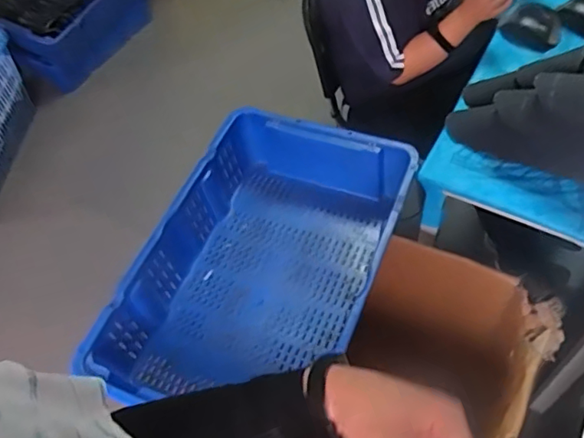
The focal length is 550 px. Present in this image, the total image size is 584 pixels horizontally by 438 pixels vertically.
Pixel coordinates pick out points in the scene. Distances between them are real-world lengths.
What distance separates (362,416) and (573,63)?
0.911 metres

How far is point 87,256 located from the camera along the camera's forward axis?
2.168 m

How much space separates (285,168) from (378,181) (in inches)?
8.86

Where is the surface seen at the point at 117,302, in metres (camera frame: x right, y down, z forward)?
(-0.320, 0.154, 1.027)

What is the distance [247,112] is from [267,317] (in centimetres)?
46.4

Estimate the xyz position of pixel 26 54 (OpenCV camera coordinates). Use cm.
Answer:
(-116.2, -72.0, 247.0)

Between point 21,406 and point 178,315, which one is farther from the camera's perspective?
point 178,315

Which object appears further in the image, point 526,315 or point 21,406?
point 526,315

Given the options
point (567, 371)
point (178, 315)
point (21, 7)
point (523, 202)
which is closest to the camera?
point (523, 202)

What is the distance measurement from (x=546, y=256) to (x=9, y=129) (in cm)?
211.4

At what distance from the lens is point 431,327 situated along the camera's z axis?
1233 millimetres

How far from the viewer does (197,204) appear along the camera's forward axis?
123.5 centimetres

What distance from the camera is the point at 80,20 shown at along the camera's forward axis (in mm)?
2420

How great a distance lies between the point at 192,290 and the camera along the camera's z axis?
1.233 meters

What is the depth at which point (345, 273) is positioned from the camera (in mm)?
1189

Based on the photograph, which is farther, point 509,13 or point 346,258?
point 509,13

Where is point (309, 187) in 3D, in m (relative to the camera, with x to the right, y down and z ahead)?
(0.041, -0.075, 1.316)

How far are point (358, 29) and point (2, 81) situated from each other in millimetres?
1635

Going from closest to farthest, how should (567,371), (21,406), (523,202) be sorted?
1. (21,406)
2. (523,202)
3. (567,371)

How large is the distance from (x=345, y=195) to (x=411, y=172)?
0.643 ft

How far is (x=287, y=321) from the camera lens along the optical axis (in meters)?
1.155

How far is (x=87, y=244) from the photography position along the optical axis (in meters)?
2.213

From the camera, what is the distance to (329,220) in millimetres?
1286
